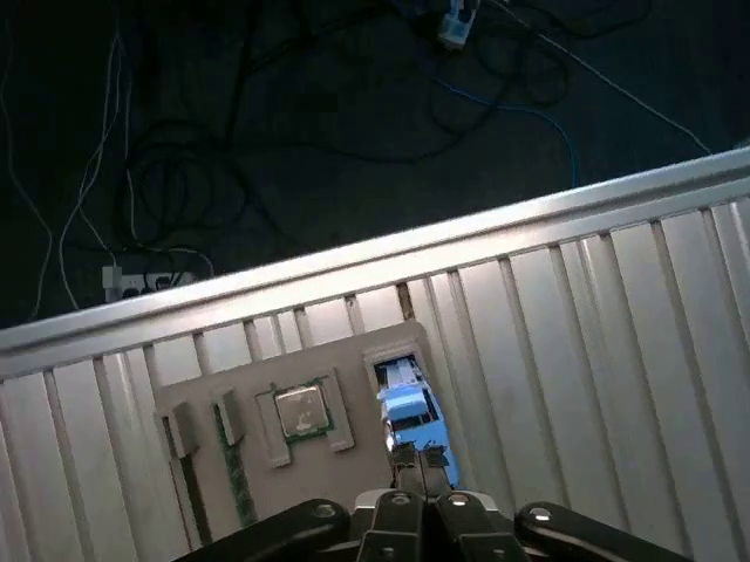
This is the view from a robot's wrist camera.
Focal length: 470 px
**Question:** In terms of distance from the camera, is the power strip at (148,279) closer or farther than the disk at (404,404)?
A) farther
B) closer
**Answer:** A

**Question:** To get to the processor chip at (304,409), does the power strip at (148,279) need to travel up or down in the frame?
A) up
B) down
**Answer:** B

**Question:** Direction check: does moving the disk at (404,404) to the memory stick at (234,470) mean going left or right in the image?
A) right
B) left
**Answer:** B

